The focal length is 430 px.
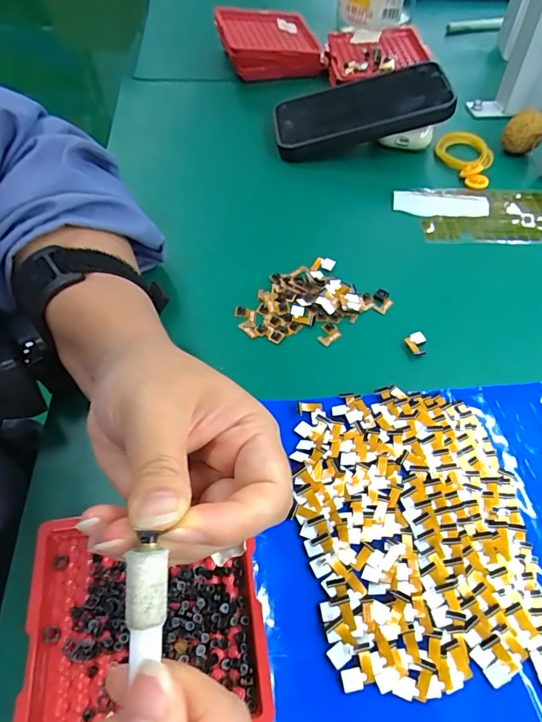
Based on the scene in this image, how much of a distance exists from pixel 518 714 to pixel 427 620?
0.051m

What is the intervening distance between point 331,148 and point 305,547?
358 millimetres

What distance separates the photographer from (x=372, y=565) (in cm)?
19.9

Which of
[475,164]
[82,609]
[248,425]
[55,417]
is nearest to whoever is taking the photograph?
[248,425]

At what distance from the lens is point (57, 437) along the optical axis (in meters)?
0.251

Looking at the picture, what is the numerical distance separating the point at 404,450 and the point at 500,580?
0.268ft

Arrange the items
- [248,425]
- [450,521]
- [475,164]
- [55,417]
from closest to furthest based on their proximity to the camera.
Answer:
[248,425]
[450,521]
[55,417]
[475,164]

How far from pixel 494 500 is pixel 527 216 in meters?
0.283

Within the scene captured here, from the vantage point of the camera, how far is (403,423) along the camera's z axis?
25.1 centimetres

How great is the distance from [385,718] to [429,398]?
0.557 ft

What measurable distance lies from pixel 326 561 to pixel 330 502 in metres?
0.030

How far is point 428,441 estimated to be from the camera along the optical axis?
0.241 m

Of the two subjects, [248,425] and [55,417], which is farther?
[55,417]

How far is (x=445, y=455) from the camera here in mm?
236

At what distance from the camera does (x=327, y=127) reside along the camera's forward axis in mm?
423

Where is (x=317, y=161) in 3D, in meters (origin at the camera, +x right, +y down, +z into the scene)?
(0.047, -0.172, 0.424)

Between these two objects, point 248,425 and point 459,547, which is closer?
point 248,425

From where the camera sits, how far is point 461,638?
0.175m

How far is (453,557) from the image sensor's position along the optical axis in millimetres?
199

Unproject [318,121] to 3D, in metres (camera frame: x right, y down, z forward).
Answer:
(0.049, -0.211, 0.437)

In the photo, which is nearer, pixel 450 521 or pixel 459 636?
pixel 459 636

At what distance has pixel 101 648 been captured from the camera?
17.8 centimetres

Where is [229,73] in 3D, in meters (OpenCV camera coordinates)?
(-0.038, -0.299, 0.530)
